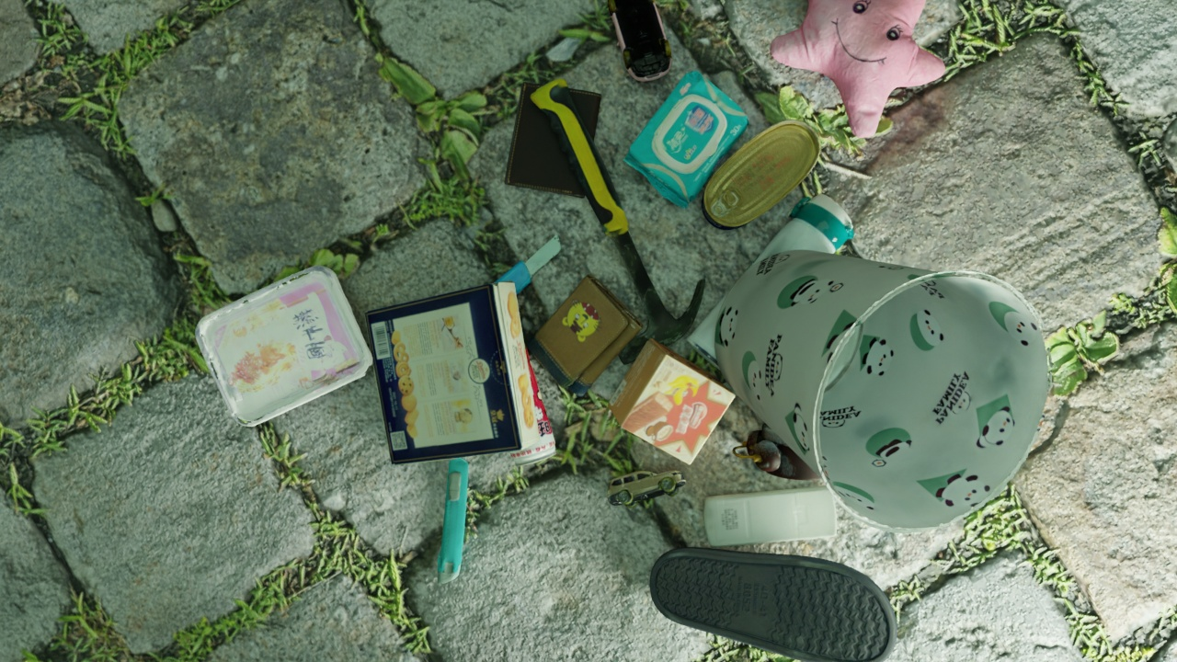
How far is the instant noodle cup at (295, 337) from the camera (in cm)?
96.8
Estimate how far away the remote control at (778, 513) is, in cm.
96.9
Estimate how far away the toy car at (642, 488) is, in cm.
96.3
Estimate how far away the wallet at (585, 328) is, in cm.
95.0
